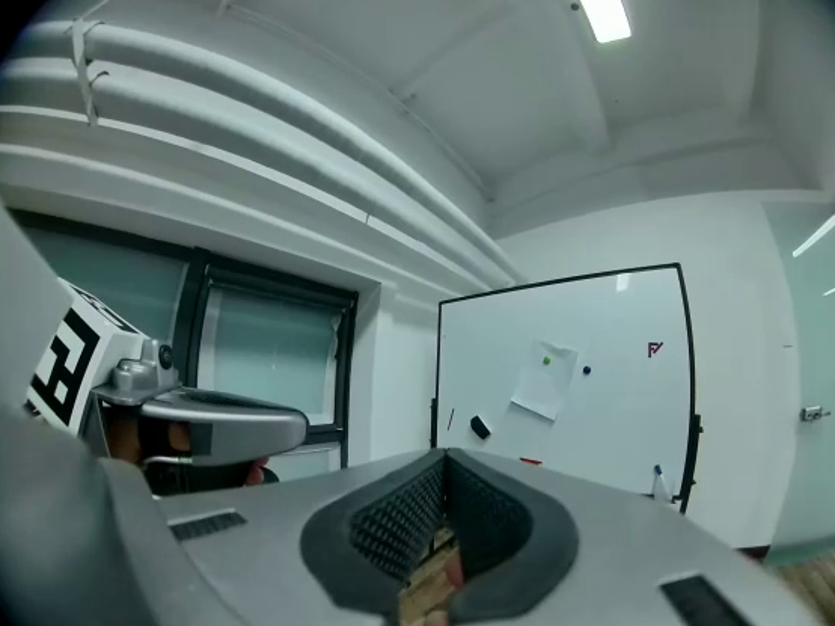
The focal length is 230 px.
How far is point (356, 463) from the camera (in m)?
1.18
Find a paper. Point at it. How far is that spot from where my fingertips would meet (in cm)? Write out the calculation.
Where the fingertips would meet: pixel (431, 440), depth ≈ 10.7 cm
Paper: pixel (540, 388), depth ≈ 93.5 cm
Ahead = object depth - fingertip depth = 93.5 - 10.7 = 82.8 cm
Right of the fingertips ≈ 41.8 cm
Down from the fingertips ≈ 18.4 cm
Straight-line distance = sqrt(ahead^2 + right^2 + down^2) = sqrt(82.8^2 + 41.8^2 + 18.4^2) = 94.6 cm
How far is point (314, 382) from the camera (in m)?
1.24
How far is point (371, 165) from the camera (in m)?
0.69
